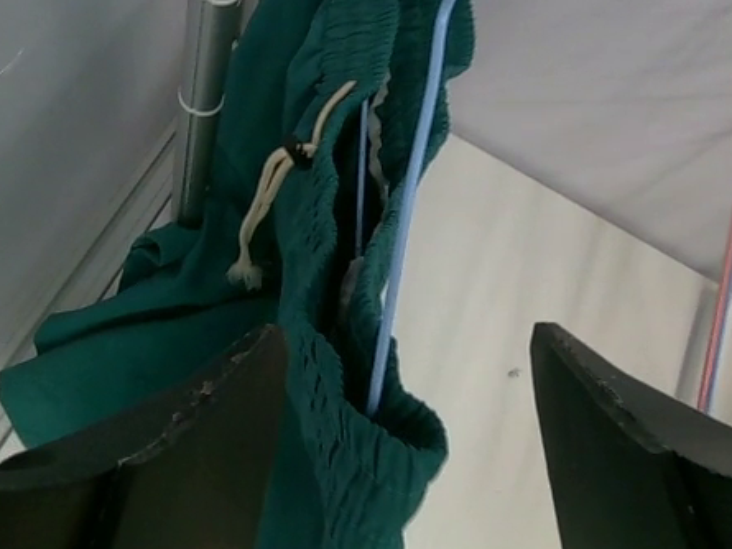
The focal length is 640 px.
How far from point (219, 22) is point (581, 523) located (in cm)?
25.4

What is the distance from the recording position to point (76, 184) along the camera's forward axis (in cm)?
48.4

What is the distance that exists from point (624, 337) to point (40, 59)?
57.4 centimetres

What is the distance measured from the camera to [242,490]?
4.60 inches

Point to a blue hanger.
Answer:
[418,158]

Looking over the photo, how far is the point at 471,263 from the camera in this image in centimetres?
65.0

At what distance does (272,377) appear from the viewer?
138mm

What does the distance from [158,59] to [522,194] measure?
0.39 m

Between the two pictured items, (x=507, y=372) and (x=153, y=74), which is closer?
(x=153, y=74)

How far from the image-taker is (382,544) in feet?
0.65

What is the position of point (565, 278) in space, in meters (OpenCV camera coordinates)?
(0.210, 0.002, 0.674)

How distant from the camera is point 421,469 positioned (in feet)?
0.63

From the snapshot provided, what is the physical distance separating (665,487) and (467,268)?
0.58m

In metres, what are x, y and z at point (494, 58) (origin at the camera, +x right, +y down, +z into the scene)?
(0.119, -0.203, 0.592)

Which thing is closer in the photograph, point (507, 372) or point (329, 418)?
point (329, 418)

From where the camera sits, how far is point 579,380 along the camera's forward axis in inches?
4.25

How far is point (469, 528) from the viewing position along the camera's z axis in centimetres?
57.1

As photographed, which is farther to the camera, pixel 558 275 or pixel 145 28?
pixel 558 275
